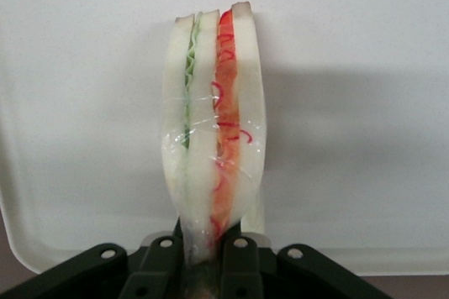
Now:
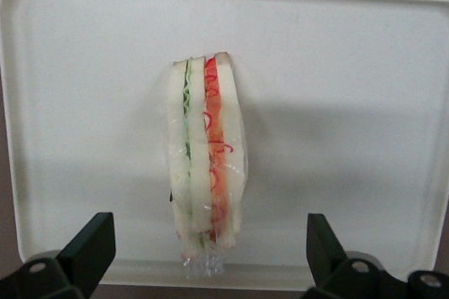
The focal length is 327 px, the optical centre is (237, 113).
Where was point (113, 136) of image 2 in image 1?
[106, 109]
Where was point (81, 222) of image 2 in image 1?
[78, 210]
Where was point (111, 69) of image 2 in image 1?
[95, 27]
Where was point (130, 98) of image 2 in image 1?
[122, 62]
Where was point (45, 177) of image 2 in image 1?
[31, 162]
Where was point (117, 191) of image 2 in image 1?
[115, 174]
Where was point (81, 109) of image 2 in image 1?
[64, 79]
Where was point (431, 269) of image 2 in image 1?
out of view
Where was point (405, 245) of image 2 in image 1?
out of view
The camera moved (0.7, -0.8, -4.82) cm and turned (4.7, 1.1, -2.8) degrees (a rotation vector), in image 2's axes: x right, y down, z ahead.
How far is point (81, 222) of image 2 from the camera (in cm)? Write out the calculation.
In image 1: (78, 210)
Lens distortion: small
With the camera's turn undone = (78, 210) rotated by (-4.7, -1.1, 2.8) degrees = (60, 233)
Disparity in x = 60 - 81 = -21 px
Pixels from centre = 60 - 237 = -177 px
Depth = (focal length * move right - pixels from centre * move ahead) / disparity = (327 * 0.7 - (-177) * (-4.82)) / (-21) = (228.9 - 853.14) / (-21) = -624.24 / (-21) = 29.7 cm
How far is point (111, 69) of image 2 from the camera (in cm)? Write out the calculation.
In image 1: (95, 27)
Lens distortion: small
With the camera's turn undone = (95, 27) rotated by (-4.7, -1.1, 2.8) degrees = (94, 48)
Disparity in y = 48 - 69 = -21 px
Pixels from centre = 48 - 113 = -65 px
Depth = (focal length * move down - pixels from centre * move ahead) / disparity = (327 * (-0.8) - (-65) * (-4.82)) / (-21) = (-261.6 - 313.3) / (-21) = -574.9 / (-21) = 27.4 cm
